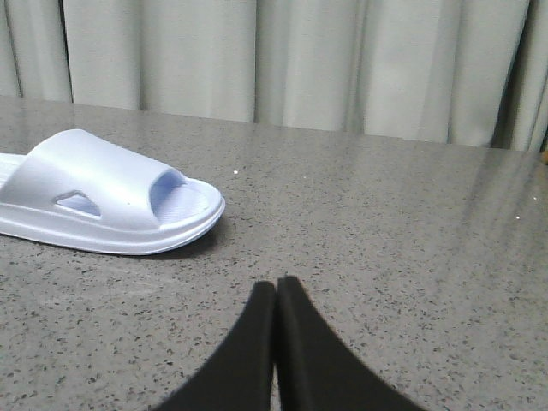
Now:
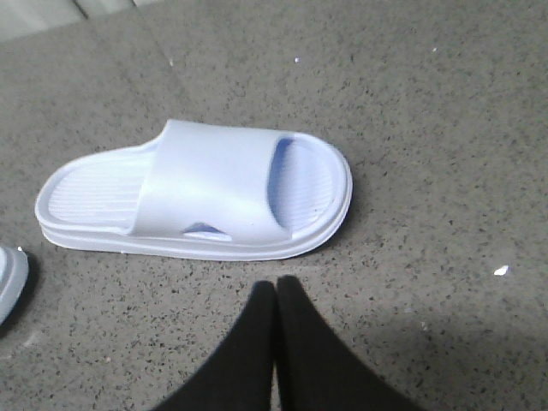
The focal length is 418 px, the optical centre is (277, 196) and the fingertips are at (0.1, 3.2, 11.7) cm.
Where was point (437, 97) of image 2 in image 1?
[300, 197]
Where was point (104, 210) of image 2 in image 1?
out of view
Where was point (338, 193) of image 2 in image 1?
[212, 205]
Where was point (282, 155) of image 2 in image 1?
[169, 192]
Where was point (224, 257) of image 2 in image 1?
[83, 243]
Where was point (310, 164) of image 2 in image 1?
[192, 196]
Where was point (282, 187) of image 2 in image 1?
[163, 205]
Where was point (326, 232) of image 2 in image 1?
[192, 231]
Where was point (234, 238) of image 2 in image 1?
[104, 216]
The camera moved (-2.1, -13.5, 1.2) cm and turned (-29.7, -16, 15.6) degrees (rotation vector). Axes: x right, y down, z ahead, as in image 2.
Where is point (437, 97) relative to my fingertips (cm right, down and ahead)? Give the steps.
In image 1: (300, 197)
Lens distortion: small
Without the rotation = (300, 197) rotated by (29.7, 16, -15.6) degrees = (402, -74)
Disparity in y = -74 - 97 = -171 px
Pixels from centre = -74 - 196 = -270 px
Depth = (focal length * move down - pixels from centre * move ahead) / disparity = (418 * (-13.5) - (-270) * 1.2) / (-171) = (-5643 - (-324)) / (-171) = -5319 / (-171) = 31.1 cm
Right of the camera = (x - centre x) * depth / focal length = (437 - 277) * 31.1 / 418 = 11.9 cm
Down from the camera = (y - centre y) * depth / focal length = (97 - 196) * 31.1 / 418 = -7.4 cm
Offset = (right, down, depth) - fingertips = (11.9, -7.4, 31.1) - (0.1, 3.2, 11.7) = (11.8, -10.6, 19.4) cm
Would closing now pinch that exact spot? no
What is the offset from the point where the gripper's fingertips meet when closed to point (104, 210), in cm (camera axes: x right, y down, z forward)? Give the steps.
In image 1: out of view, so can't triangulate
Depth by eye: about 31.2 cm
Right of the camera = (x - centre x) * depth / focal length = (104 - 277) * 31.2 / 418 = -12.9 cm
Down from the camera = (y - centre y) * depth / focal length = (210 - 196) * 31.2 / 418 = 1.0 cm
Offset = (right, down, depth) - fingertips = (-12.9, 1.0, 31.2) - (0.1, 3.2, 11.7) = (-13.0, -2.2, 19.5) cm
Would closing now pinch that exact spot? no
